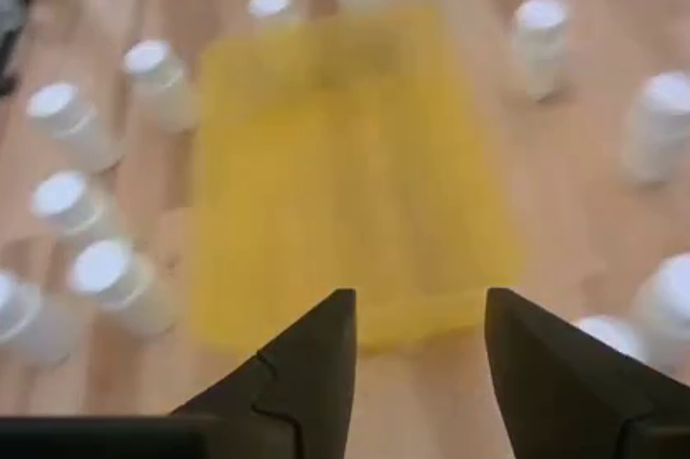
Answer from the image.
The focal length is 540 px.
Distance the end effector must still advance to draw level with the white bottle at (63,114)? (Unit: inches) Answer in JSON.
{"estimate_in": 12.0}
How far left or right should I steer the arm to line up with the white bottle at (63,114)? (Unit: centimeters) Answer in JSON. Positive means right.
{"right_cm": -24.3}
